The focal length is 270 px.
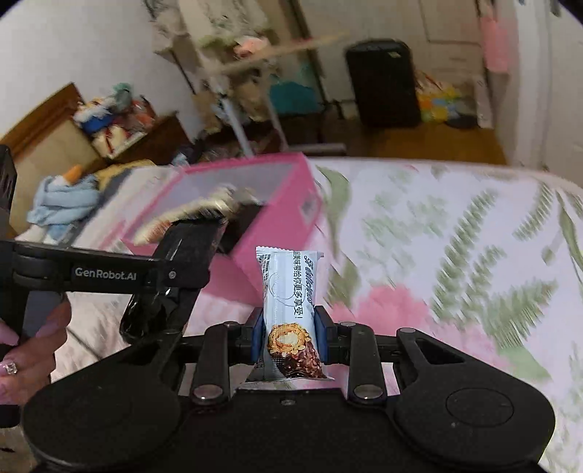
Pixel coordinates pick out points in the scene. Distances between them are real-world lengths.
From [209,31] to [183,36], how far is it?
1.537 ft

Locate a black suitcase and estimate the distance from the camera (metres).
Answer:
(383, 83), 1.214 metres

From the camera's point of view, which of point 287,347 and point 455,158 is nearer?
point 287,347

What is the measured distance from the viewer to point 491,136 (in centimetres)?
113.1

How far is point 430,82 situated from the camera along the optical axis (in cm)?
123.2

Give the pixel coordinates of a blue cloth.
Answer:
(62, 203)

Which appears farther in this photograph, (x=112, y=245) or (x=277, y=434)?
(x=112, y=245)

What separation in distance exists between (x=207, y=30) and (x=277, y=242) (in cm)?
141.3

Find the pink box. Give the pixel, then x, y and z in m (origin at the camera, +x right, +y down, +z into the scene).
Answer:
[277, 222], at (-0.012, -0.039, 0.336)

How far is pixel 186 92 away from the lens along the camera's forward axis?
1692 mm

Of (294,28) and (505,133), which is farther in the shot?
(294,28)

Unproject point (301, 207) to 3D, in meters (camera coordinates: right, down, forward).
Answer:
(0.021, -0.066, 0.384)

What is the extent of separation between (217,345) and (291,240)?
0.295 m

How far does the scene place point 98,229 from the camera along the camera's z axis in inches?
30.43

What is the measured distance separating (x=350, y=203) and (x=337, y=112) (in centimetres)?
152.4

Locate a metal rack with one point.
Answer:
(233, 120)

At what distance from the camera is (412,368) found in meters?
0.066

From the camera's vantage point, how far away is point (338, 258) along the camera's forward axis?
0.370 meters

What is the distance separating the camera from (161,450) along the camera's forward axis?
3.8 centimetres

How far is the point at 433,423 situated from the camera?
0.136 ft

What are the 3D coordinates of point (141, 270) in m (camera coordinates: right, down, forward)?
(-0.077, 0.009, 0.129)

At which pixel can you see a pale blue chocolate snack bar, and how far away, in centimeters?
(290, 291), 14.0 centimeters
